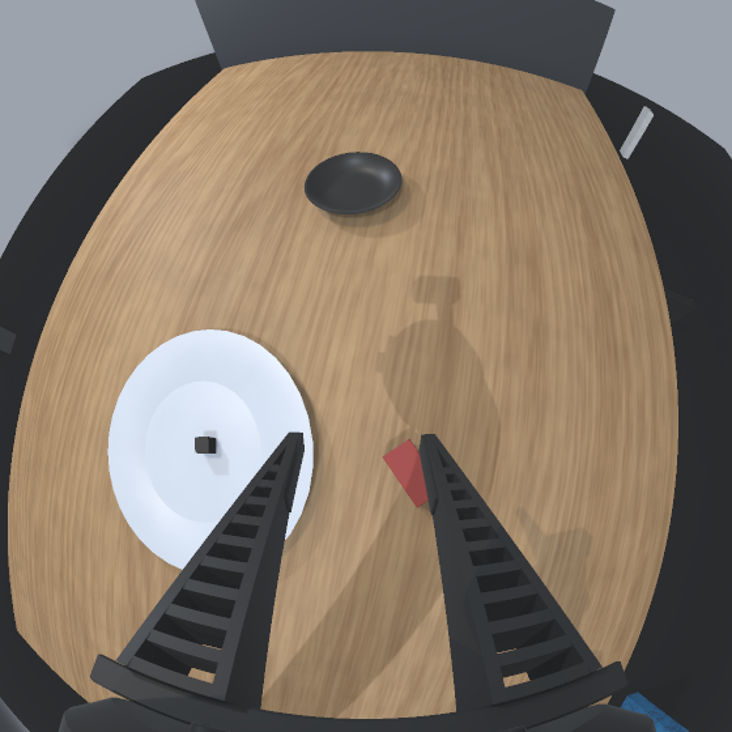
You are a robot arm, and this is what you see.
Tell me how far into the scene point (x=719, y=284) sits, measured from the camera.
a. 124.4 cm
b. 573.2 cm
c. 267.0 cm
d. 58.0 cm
a. 124.4 cm

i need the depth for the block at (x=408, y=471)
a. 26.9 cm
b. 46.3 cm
a. 26.9 cm

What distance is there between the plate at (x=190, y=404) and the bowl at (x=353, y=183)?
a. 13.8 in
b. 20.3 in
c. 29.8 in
a. 13.8 in

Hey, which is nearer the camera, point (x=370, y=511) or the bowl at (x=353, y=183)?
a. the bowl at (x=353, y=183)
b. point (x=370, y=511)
b. point (x=370, y=511)

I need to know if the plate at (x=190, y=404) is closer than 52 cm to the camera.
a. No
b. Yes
b. Yes

